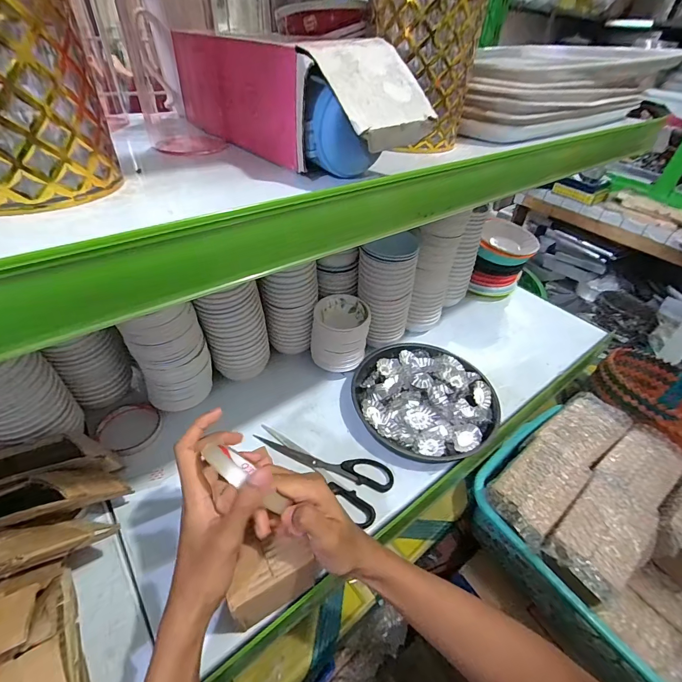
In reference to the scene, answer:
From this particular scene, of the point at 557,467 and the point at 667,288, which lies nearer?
the point at 557,467

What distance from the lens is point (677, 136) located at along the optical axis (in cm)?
169.8

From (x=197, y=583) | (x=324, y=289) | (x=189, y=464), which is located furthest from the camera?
(x=324, y=289)

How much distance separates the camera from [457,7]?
0.28 m

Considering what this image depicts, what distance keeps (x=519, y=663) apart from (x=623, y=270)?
8.049ft

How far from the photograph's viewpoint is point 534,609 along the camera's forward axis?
1.803 ft

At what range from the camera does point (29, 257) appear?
15.8cm

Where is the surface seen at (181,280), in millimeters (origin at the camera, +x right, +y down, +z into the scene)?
(-88, -33, 202)

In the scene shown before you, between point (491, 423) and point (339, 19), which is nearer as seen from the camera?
point (339, 19)

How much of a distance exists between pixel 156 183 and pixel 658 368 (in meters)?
0.91

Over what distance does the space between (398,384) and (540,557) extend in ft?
0.96

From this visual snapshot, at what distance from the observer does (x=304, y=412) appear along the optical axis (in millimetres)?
556

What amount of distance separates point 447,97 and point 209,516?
0.41 metres

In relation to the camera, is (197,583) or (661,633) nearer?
(197,583)

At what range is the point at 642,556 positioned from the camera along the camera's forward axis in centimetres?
45.5

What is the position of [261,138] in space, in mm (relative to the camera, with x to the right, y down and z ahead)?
(-64, -163, 294)

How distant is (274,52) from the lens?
0.24 m

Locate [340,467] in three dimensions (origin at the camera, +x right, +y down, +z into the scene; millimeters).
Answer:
(0, 166, 481)

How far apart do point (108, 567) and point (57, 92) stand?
43.0cm

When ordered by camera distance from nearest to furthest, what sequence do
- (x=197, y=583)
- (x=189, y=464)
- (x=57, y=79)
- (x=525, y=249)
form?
1. (x=57, y=79)
2. (x=197, y=583)
3. (x=189, y=464)
4. (x=525, y=249)

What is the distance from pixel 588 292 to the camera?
214.6 cm

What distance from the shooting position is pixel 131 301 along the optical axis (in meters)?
0.19

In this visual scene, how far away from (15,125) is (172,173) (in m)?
0.10
